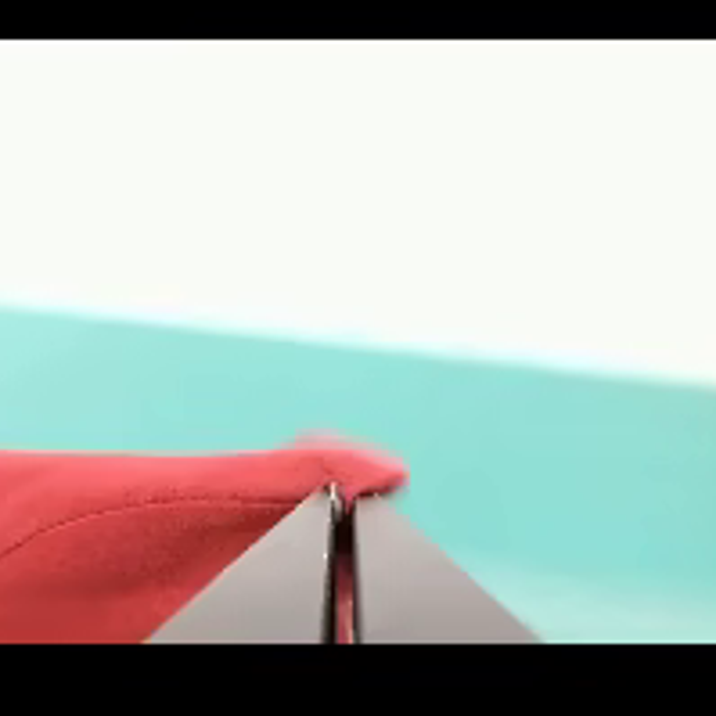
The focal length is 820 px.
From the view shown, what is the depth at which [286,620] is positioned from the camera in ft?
0.353

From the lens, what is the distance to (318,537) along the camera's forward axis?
140 mm

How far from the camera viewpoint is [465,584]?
123mm

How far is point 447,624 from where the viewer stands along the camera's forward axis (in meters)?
0.109

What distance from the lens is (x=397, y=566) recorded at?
12.8cm

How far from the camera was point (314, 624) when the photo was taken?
11.1 centimetres

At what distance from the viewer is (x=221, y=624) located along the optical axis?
4.16 inches

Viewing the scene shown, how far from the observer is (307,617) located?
0.362 feet
